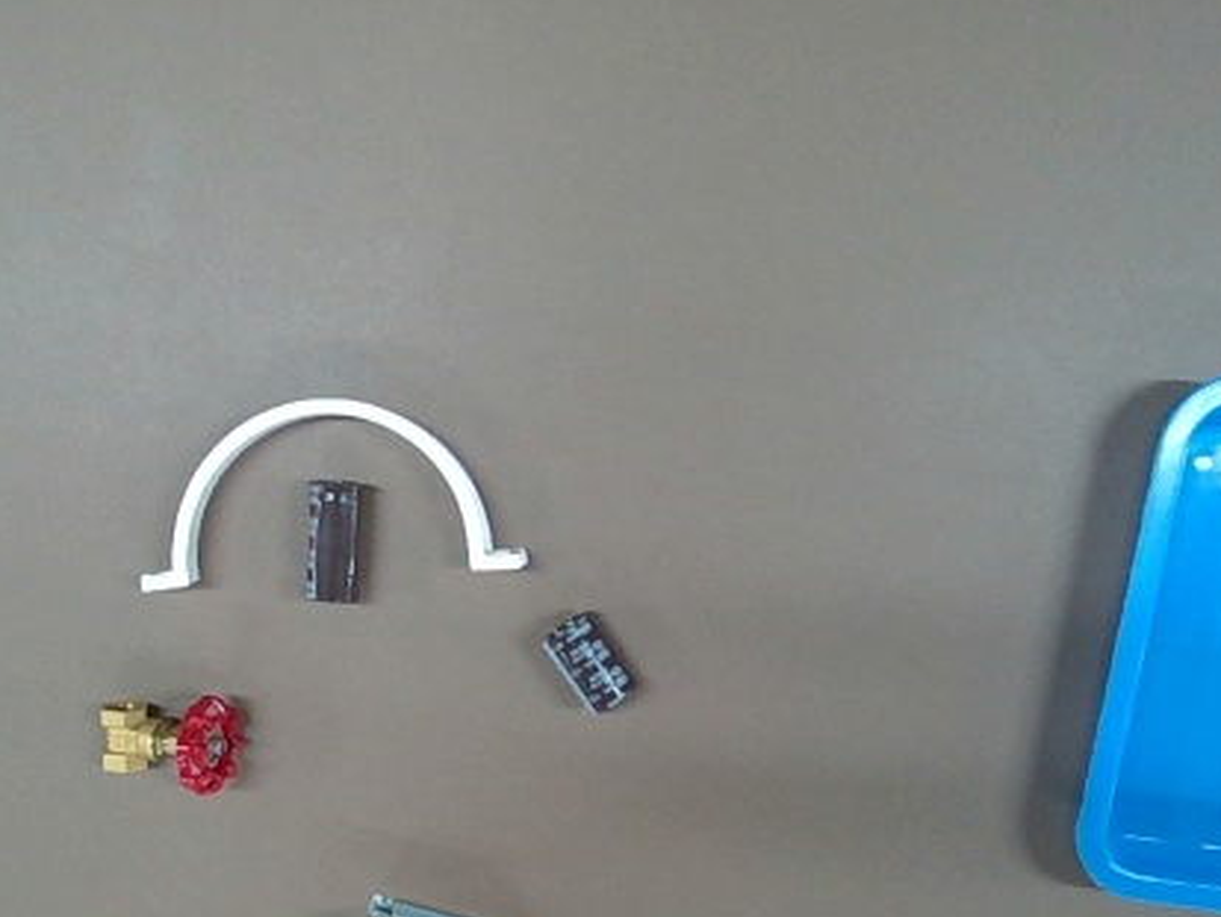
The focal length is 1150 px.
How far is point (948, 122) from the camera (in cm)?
55.4
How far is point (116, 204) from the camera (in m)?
0.59
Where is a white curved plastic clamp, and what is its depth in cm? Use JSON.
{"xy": [491, 561], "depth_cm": 57.8}
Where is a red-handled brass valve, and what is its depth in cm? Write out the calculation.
Pixel: (202, 744)
Endpoints: (106, 751), (241, 742)
Apparent size = sqrt((241 - 106)^2 + (751 - 742)^2) = 135 px
Real size ≈ 7.3 cm
Depth = focal length * real size / apparent size = 1150 * 7.3 / 135 = 62.2 cm
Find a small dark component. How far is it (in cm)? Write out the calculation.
Pixel: (582, 650)
Endpoints: (563, 621), (619, 704)
Apparent size = sqrt((619 - 563)^2 + (704 - 621)^2) = 100 px
Real size ≈ 5.1 cm
Depth = focal length * real size / apparent size = 1150 * 5.1 / 100 = 58.6 cm
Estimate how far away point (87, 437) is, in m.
0.61
